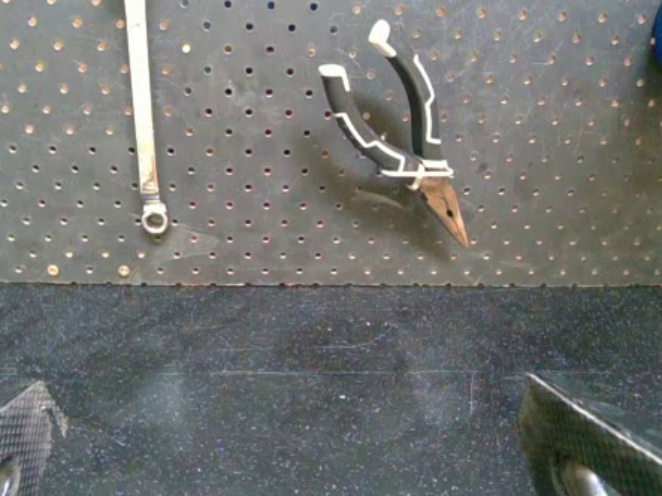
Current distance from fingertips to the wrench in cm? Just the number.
25.2
